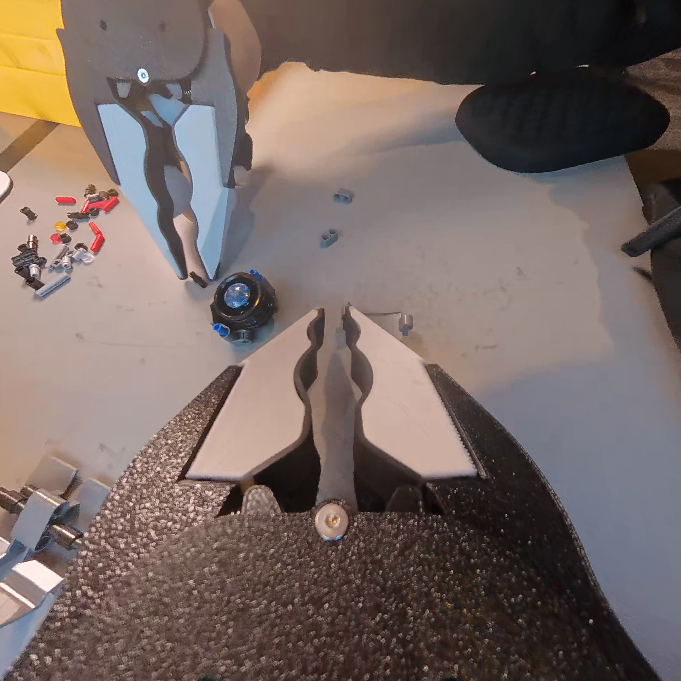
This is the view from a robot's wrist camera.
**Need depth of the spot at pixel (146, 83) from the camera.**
Depth: 6.2in.

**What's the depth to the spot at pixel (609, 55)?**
Around 10.1in.

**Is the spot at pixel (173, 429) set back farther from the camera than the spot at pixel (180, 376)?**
no

